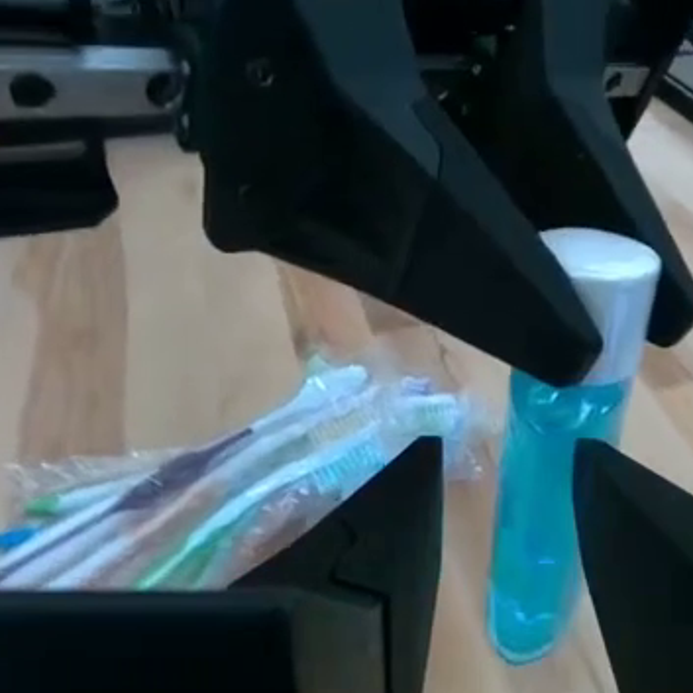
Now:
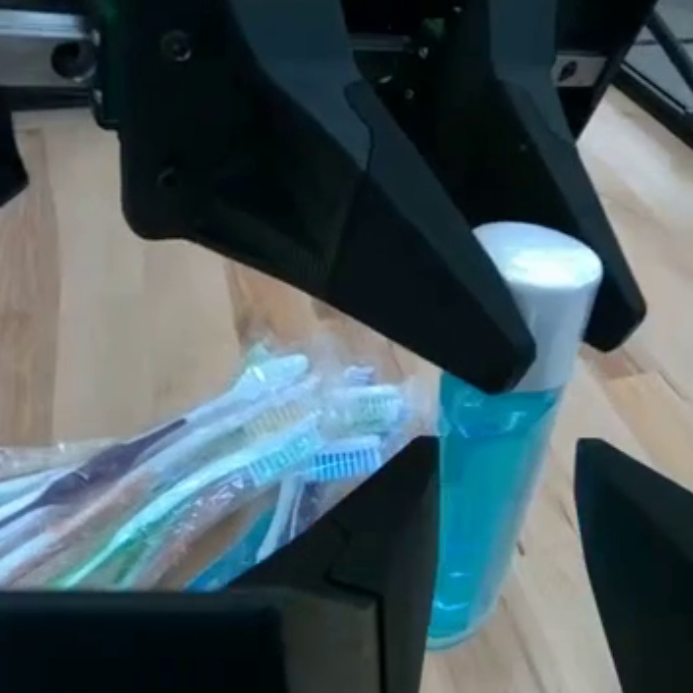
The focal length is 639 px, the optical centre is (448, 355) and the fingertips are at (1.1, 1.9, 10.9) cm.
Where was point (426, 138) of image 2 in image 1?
[489, 149]
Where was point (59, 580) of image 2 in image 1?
[139, 581]
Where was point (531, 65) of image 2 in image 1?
[582, 77]
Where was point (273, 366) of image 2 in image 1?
[333, 376]
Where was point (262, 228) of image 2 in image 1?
[336, 238]
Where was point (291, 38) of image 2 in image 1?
[365, 60]
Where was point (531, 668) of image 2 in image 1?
[592, 677]
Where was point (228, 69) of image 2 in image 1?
[305, 92]
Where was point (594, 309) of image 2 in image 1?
[654, 307]
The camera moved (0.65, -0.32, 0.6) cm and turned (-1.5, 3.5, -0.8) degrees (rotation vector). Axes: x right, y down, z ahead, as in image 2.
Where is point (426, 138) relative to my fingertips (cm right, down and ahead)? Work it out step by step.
In image 1: (489, 149)
Lens distortion: small
Corrected for the turn = (489, 149) rotated by (1.5, -3.5, 0.8) degrees = (453, 131)
Shift in x = 453 - 426 = 27 px
Pixels from centre = 453 - 448 = 5 px
Depth = (focal length × move right - pixels from centre × move ahead) / shift = (639 × 0.65 - 5 × 0.6) / 27 = (415.35 - 3) / 27 = 412.35 / 27 = 15.3 cm
Right of the camera = (x - centre x) × depth / focal length = (426 - 448) × 15.3 / 639 = -0.5 cm
Down from the camera = (y - centre y) × depth / focal length = (138 - 355) × 15.3 / 639 = -5.2 cm
Offset = (right, down, depth) - fingertips = (-0.5, -5.2, 15.3) - (1.1, 1.9, 10.9) = (-1.6, -7.1, 4.4) cm
If I closed now, would that point be between the fingertips? no
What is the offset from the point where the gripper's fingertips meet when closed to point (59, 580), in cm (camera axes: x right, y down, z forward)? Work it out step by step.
In image 1: (139, 581)
Lens distortion: small
Corrected for the turn = (139, 581) rotated by (1.5, -3.5, 0.8) degrees = (89, 565)
Shift in x = 89 - 59 = 30 px
Pixels from centre = 89 - 448 = -359 px
Depth = (focal length × move right - pixels from centre × move ahead) / shift = (639 × 0.65 - (-359) × 0.6) / 30 = (415.35 - (-215.4)) / 30 = 630.75 / 30 = 21.0 cm
Right of the camera ≈ -12.9 cm
Down from the camera ≈ 7.5 cm
Offset = (right, down, depth) - fingertips = (-12.9, 7.5, 21.0) - (1.1, 1.9, 10.9) = (-14.0, 5.6, 10.1) cm
If I closed now, would that point be between the fingertips? no
